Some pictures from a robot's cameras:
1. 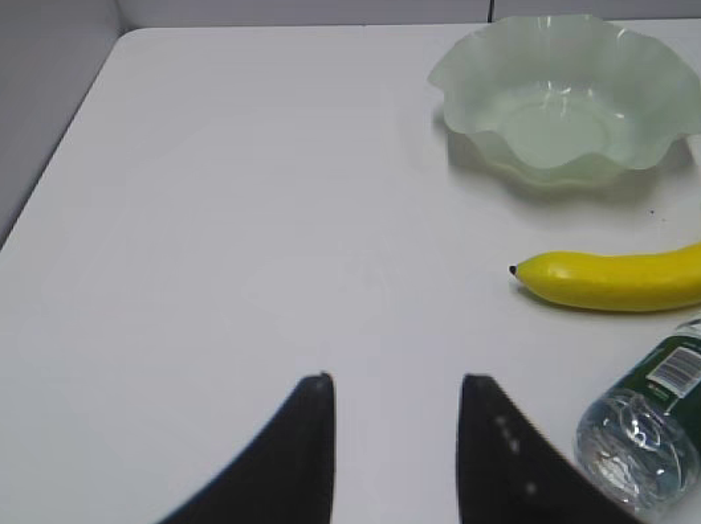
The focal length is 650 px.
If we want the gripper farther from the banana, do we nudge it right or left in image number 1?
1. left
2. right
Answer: 1
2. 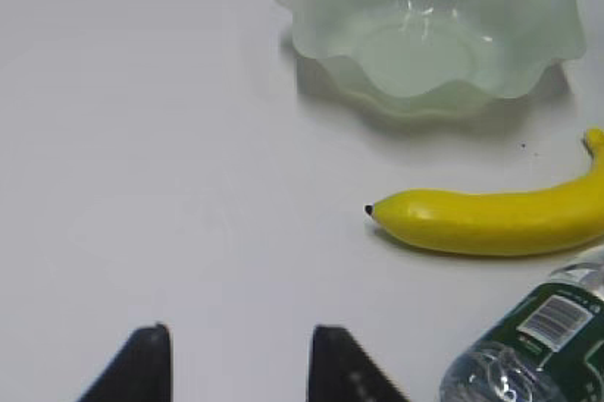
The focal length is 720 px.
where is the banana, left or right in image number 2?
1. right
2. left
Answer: 1
